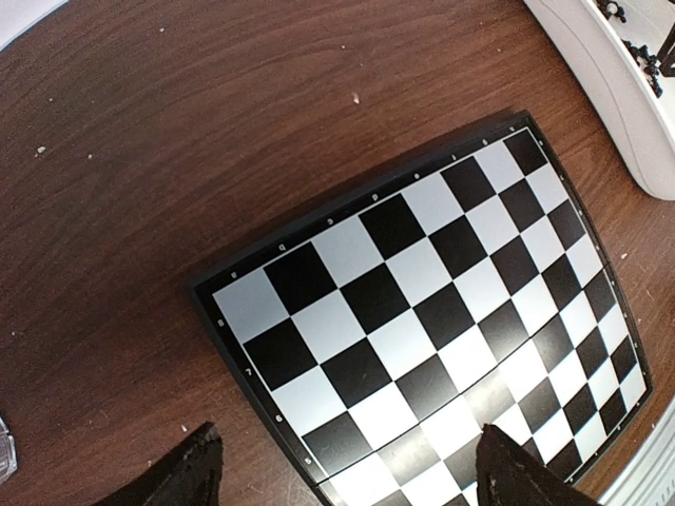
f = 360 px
tool tip to the chessboard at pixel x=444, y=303 along axis: 118 mm
left/right shift for the chessboard: Right: 57 mm
